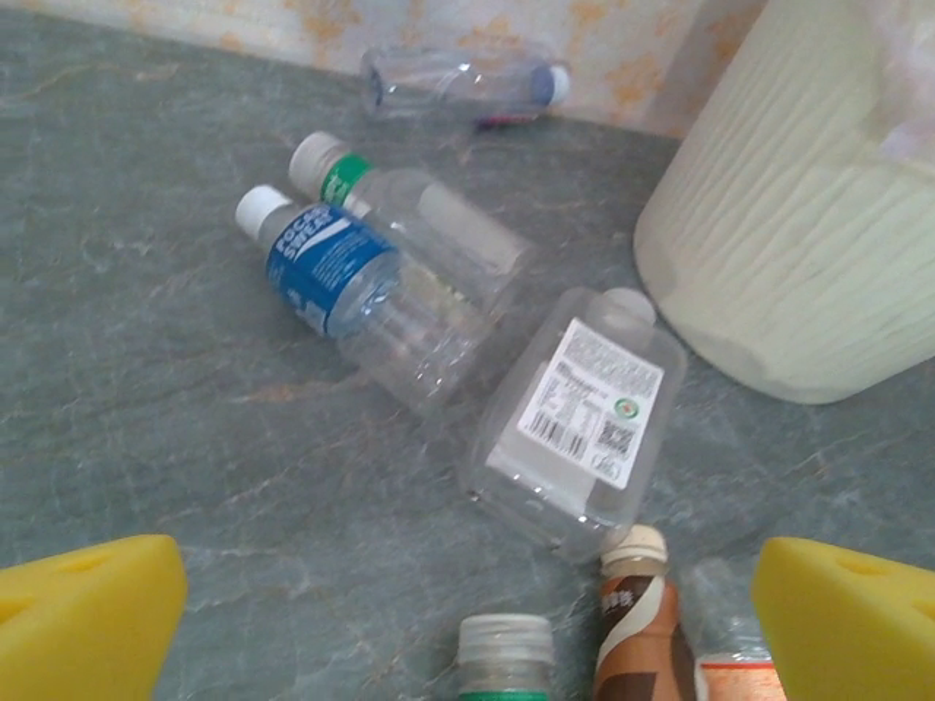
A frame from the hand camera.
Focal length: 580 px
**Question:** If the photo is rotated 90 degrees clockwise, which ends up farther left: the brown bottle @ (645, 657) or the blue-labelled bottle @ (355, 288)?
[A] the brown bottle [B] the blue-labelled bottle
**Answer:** A

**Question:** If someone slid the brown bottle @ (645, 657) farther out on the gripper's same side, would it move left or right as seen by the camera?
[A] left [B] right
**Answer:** B

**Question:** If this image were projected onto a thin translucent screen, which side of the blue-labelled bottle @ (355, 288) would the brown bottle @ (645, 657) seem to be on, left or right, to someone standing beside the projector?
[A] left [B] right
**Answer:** B

